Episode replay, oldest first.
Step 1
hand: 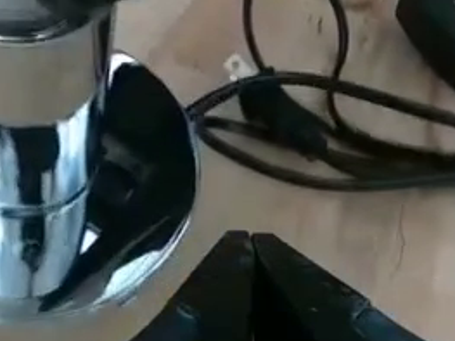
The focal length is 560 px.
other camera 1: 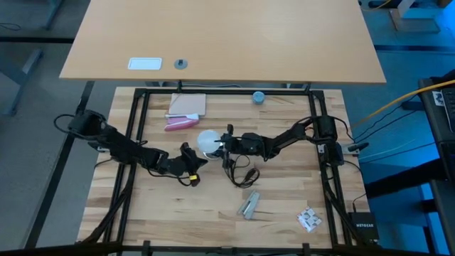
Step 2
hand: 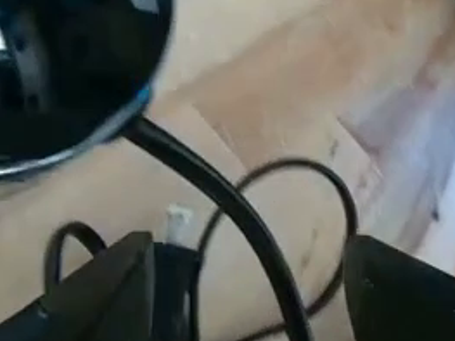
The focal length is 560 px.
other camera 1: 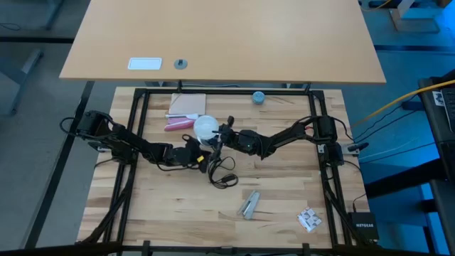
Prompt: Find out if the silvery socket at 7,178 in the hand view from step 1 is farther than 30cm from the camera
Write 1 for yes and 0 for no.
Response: 0

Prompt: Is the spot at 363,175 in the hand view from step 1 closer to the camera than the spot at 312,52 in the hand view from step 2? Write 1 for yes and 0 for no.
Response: 1

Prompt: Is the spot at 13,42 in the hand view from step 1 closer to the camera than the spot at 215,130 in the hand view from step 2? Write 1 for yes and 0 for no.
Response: 1

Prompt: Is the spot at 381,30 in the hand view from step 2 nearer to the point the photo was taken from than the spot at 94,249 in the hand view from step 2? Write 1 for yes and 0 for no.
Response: 0

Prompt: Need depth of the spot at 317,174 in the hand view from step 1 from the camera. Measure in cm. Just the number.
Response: 22.9

